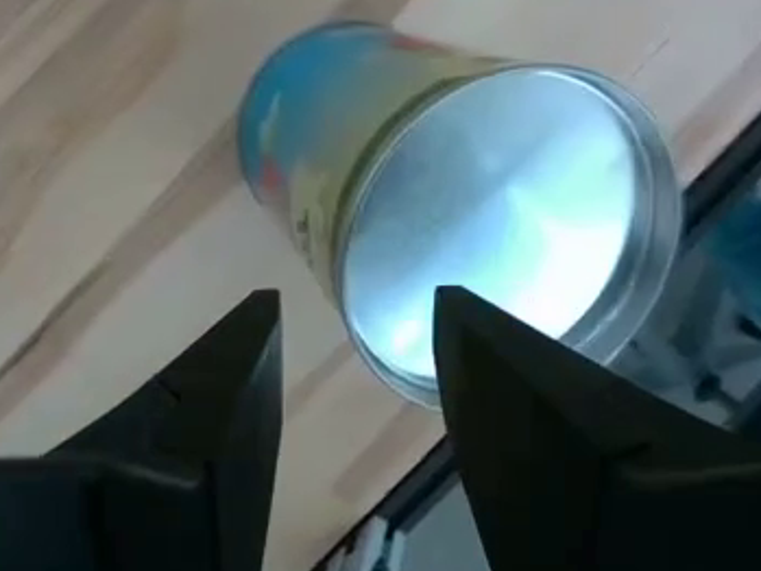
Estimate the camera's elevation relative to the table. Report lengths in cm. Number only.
20.1
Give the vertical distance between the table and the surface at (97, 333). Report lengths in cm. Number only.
0.0
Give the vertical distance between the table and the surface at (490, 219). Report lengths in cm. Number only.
9.2
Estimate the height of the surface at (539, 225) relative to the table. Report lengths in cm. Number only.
9.2
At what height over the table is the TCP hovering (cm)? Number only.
10.9
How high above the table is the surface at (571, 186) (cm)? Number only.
9.2
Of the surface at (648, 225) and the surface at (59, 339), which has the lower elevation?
surface at (59, 339)
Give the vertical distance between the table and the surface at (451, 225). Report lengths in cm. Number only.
9.2
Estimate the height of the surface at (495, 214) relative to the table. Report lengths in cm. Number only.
9.2
